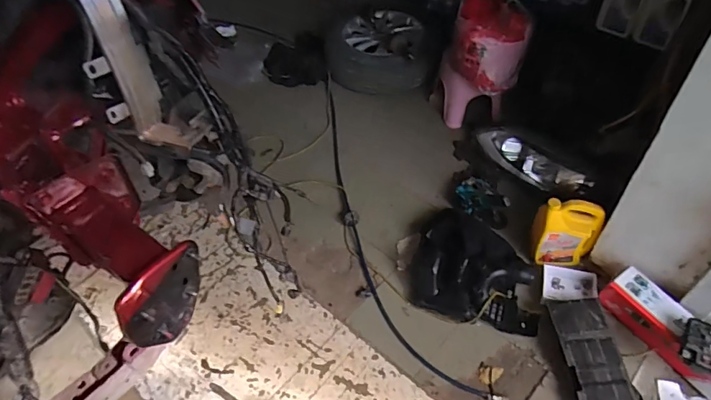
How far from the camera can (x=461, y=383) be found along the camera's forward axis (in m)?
1.43

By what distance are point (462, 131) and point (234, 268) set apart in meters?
1.15

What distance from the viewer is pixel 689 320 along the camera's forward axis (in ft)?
4.45

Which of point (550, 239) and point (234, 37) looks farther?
point (234, 37)

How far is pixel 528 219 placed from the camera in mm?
1909

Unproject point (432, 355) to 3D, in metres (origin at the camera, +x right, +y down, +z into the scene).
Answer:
(0.249, 0.499, 1.497)

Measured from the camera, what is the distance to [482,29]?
69.16 inches

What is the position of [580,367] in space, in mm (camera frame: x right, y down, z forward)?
(667, 494, 1357)

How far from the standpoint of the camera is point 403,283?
1648 millimetres

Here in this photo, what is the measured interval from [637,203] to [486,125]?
0.86 meters

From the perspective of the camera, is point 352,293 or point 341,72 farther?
point 341,72

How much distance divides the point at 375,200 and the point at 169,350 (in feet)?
3.03

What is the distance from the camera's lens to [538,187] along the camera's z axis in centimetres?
185.8

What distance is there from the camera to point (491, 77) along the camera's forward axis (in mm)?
1881

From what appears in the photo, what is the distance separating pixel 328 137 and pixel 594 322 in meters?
1.33

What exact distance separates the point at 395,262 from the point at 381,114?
86.7 centimetres

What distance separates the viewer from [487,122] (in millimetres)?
2116

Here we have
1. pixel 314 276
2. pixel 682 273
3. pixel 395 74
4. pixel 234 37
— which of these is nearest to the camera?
pixel 682 273

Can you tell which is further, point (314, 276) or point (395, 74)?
point (395, 74)

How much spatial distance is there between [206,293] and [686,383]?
158.5 centimetres

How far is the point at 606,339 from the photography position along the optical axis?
141.3 centimetres

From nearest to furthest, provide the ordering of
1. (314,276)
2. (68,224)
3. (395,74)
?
(68,224) < (314,276) < (395,74)

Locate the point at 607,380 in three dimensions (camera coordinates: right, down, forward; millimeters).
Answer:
(739, 530, 1341)
